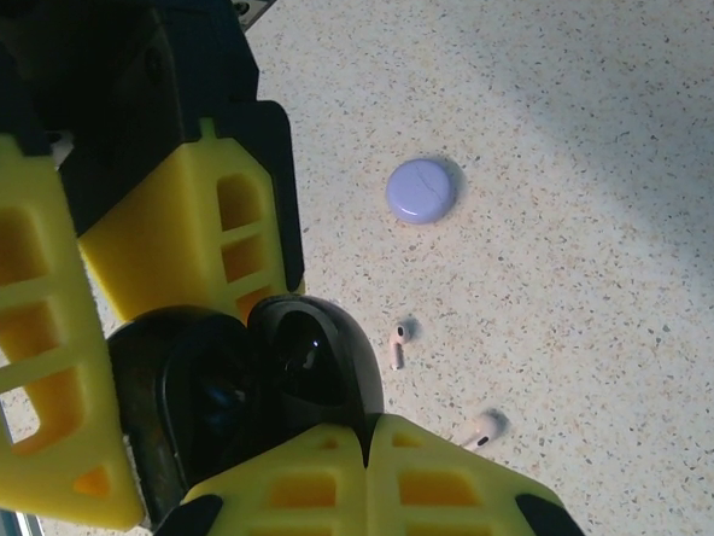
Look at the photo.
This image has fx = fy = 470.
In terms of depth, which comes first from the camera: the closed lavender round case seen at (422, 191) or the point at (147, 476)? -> The point at (147, 476)
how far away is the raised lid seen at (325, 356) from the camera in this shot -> 8.2 centimetres
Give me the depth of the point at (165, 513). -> 7.6 centimetres
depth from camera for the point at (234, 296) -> 9.3 centimetres
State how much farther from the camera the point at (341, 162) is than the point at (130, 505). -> 30.6 centimetres
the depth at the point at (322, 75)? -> 40.9 centimetres
